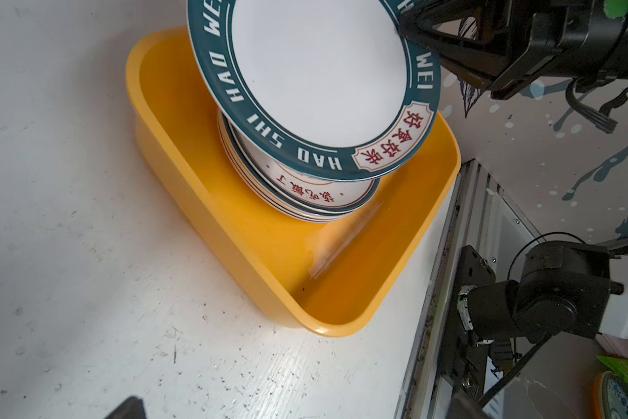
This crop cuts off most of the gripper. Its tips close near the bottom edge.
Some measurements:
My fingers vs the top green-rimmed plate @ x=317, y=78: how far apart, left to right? 1.8 cm right
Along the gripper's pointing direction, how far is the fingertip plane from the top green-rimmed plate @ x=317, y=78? Approximately 17.6 cm
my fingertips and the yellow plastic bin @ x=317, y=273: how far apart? Approximately 22.1 cm
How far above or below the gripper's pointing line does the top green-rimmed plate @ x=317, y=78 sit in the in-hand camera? 7.8 cm up
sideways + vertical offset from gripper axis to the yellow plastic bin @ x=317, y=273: 2.5 cm right, then 8.9 cm down
